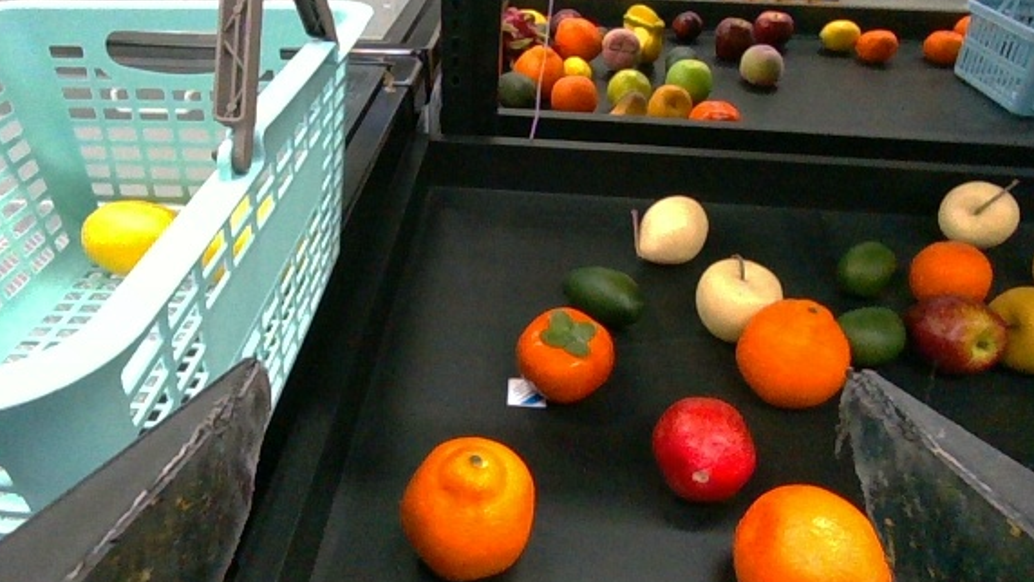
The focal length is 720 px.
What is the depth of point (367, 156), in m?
0.748
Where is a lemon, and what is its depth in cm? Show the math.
Location: (129, 237)
Edge pixels: (93, 262), (146, 201)
Size in pixels = sqrt((146 - 93)^2 + (262 - 201)^2) = 81 px
Actual size: about 5.9 cm
Depth = focal length * actual size / size in pixels = 720 * 5.9 / 81 = 52.4 cm
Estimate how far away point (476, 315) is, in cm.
76.2
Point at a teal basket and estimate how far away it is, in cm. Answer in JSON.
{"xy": [185, 319], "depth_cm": 27.1}
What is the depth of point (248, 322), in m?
0.348
